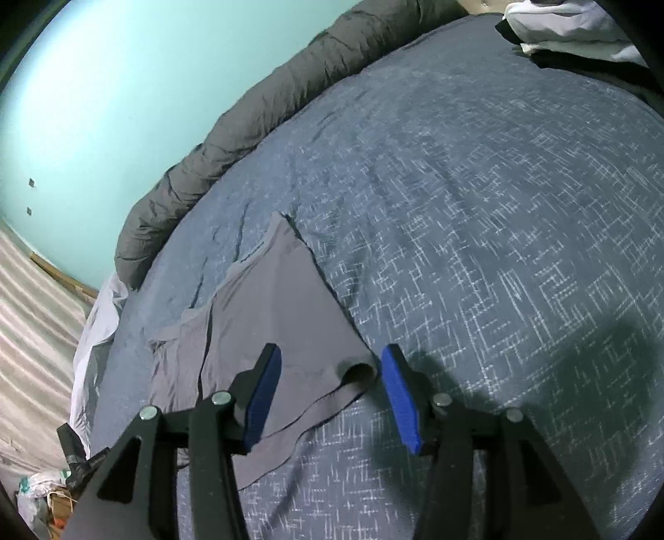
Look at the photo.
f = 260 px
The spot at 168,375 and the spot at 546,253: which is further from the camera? spot at 168,375
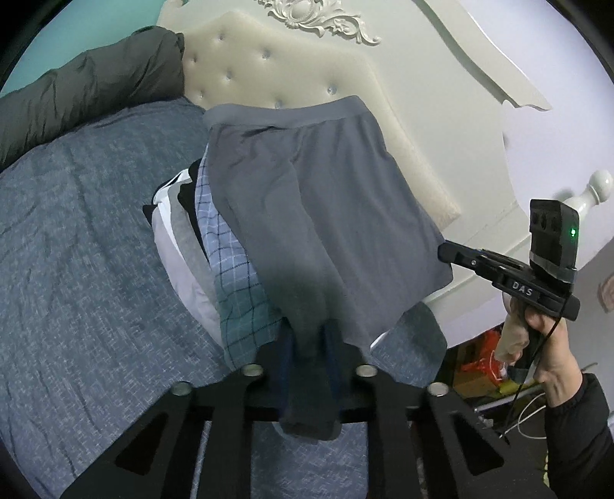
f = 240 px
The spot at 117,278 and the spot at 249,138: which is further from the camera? spot at 117,278
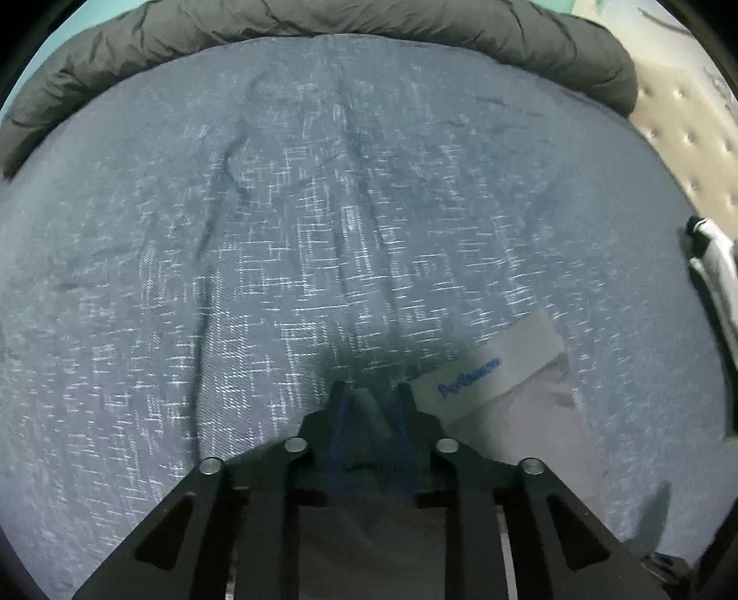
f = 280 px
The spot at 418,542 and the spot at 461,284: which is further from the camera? spot at 461,284
